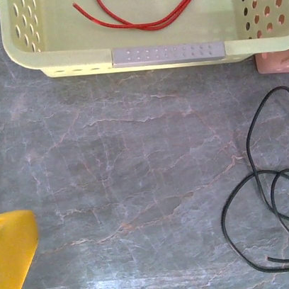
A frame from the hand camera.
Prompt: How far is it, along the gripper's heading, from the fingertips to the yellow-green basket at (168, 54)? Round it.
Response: That'd be 12 cm.

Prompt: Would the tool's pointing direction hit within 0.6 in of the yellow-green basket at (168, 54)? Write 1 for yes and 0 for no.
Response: 0

